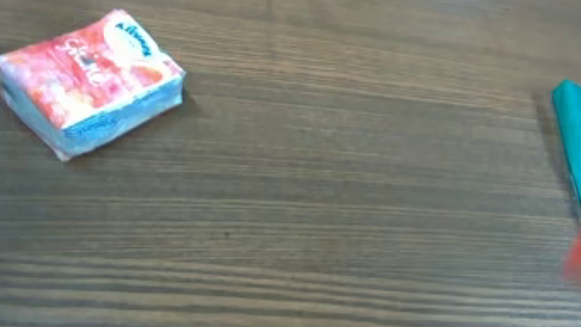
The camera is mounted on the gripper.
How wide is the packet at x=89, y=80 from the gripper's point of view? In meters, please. Just about 0.074m.
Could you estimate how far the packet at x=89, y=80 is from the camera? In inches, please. Approximately 9.9in.
